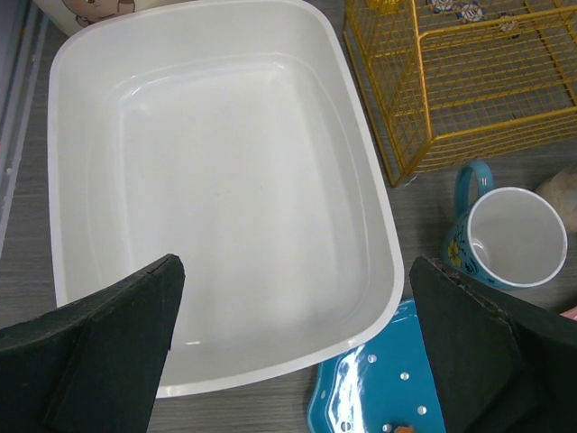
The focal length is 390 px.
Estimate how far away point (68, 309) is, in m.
0.092
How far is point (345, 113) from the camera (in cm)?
37.7
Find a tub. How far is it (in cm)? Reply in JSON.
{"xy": [226, 171], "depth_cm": 42.0}
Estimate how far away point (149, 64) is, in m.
0.427
